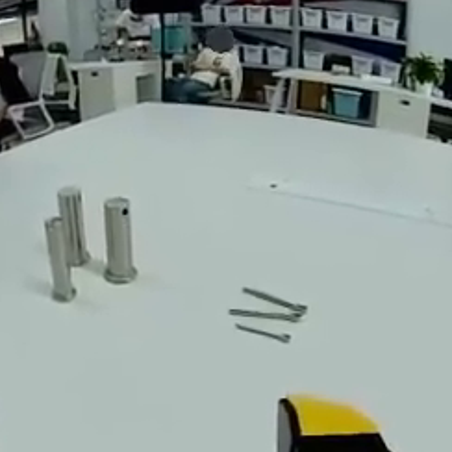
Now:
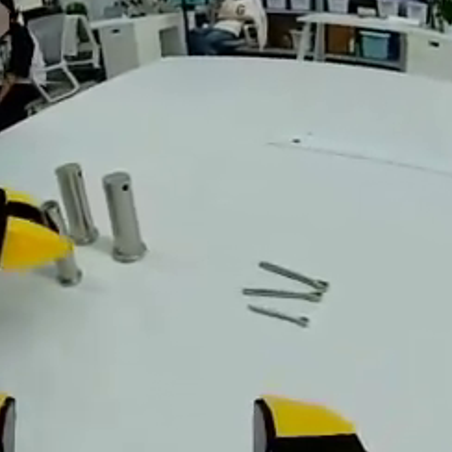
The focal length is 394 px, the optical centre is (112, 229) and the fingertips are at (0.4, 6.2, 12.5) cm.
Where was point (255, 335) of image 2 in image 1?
[241, 350]
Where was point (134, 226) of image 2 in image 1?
[127, 250]
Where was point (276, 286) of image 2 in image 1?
[259, 308]
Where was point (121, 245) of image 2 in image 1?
[113, 267]
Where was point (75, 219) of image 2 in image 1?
[70, 241]
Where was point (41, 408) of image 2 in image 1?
[30, 413]
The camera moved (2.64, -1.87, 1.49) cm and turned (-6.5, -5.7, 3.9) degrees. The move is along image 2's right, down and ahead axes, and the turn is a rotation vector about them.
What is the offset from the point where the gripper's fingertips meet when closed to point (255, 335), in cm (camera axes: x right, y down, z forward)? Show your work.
In image 1: (241, 350)
Lens distortion: large, but it mostly cancels out here
Without the rotation = (241, 350) rotated by (6.5, 5.7, -3.9) degrees = (288, 296)
Parallax in y = 296 - 335 = -39 px
Pixels from centre = 296 - 229 = 67 px
Depth = (focal length * move down - pixels from centre * move ahead) / parallax = (394 * (-1.87) - 67 * 1.49) / (-39) = (-736.78 - 99.83) / (-39) = -836.61 / (-39) = 21.5 cm
Right of the camera ≈ 8.4 cm
Down from the camera ≈ 6.2 cm
Offset = (right, down, depth) - fingertips = (8.4, 6.2, 21.5) - (0.4, 6.2, 12.5) = (8.0, 0.0, 9.0) cm
Between the fingers? no
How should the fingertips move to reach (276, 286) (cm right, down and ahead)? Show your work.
In image 1: (259, 308)
Lens distortion: large, but it mostly cancels out here
Without the rotation = (259, 308) rotated by (6.5, 5.7, -3.9) degrees = (307, 253)
Parallax in y = 253 - 286 = -33 px
Pixels from centre = 253 - 229 = 24 px
Depth = (focal length * move down - pixels from centre * move ahead) / parallax = (394 * (-1.87) - 24 * 1.49) / (-33) = (-736.78 - 35.76) / (-33) = -772.54 / (-33) = 23.4 cm
Right of the camera ≈ 10.5 cm
Down from the camera ≈ 3.6 cm
Offset = (right, down, depth) - fingertips = (10.5, 3.6, 23.4) - (0.4, 6.2, 12.5) = (10.1, -2.6, 10.9) cm
Between the fingers? no
